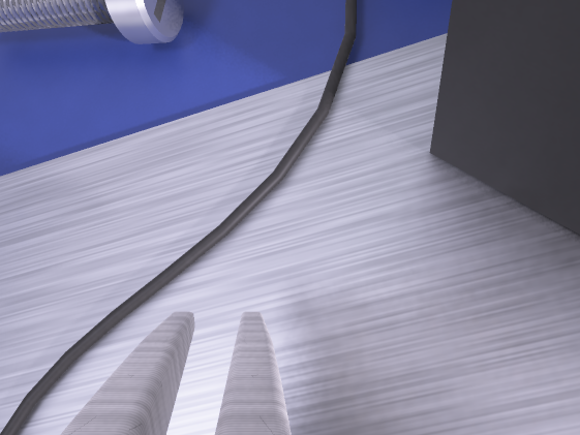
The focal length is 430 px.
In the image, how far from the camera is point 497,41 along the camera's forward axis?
0.226 feet

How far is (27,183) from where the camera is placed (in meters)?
0.146

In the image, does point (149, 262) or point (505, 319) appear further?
point (149, 262)

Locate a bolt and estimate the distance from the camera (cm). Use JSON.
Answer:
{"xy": [84, 3], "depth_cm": 14.4}

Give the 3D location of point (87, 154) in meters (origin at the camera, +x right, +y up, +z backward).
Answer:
(-0.068, 0.021, -0.145)

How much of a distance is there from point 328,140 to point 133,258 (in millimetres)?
67

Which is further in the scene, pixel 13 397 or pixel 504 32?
pixel 13 397

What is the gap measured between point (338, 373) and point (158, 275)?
0.181 ft

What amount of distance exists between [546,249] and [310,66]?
0.087 metres

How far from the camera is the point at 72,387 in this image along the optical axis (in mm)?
119

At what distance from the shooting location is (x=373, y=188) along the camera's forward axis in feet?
0.385

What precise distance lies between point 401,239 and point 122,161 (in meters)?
0.091

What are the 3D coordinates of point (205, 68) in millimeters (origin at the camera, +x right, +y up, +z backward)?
(-29, 51, -149)

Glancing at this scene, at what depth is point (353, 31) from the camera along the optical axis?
0.132 metres

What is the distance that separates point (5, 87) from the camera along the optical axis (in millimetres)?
169

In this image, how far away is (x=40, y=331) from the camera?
0.127 meters

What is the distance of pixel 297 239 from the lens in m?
0.118
